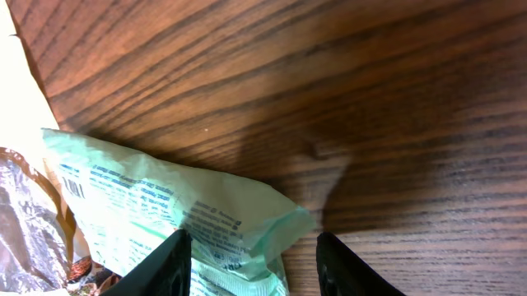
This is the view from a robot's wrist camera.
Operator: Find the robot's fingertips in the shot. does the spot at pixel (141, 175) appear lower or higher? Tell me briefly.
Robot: The spot at pixel (141, 175) is higher in the shot.
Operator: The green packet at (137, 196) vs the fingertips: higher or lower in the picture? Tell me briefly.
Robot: The green packet at (137, 196) is higher in the picture.
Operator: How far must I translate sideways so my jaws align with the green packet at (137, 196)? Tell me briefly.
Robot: Best guess: 49 mm left.
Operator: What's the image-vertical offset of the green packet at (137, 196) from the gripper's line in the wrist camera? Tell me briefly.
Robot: Should be 9 mm up.
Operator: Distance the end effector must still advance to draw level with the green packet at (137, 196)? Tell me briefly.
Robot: 15 mm forward.
